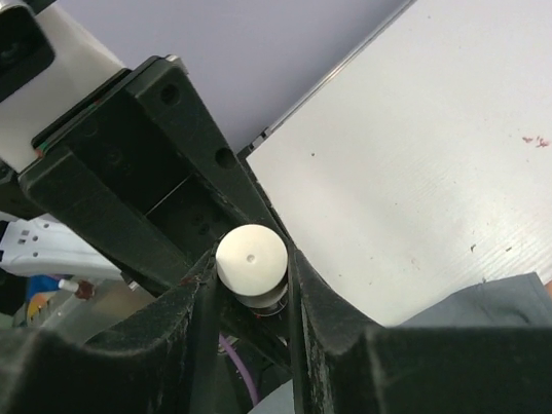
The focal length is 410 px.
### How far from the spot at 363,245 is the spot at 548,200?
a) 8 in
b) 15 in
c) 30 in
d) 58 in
a)

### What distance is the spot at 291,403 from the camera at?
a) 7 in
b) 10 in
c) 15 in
c)

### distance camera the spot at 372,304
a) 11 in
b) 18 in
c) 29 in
b)

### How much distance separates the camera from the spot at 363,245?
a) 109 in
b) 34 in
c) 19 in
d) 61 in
c)

